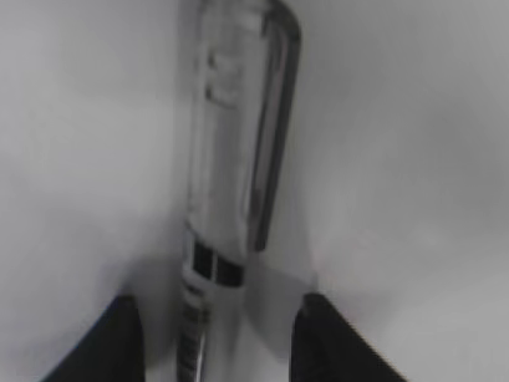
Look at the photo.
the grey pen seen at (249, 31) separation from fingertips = 2 inches
